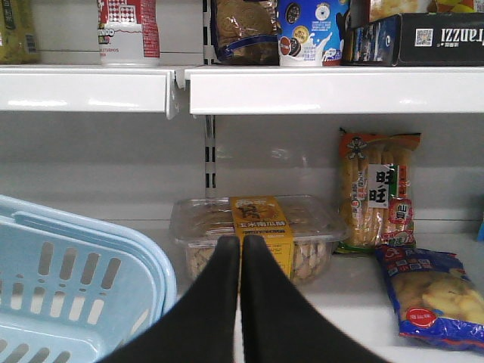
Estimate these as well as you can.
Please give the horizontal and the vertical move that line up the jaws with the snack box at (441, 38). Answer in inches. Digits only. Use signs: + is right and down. [6, -2]
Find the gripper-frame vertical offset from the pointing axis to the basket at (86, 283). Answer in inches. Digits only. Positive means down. 5
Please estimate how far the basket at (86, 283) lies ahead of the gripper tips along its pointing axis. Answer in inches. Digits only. 6
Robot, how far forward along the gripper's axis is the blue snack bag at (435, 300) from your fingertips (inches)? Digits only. 10
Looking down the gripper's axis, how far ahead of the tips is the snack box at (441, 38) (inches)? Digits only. 8
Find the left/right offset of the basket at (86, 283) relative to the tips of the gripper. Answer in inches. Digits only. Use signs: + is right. -5
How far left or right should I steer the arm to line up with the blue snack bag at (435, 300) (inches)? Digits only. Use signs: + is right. 9
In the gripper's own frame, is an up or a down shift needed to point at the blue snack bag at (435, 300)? down
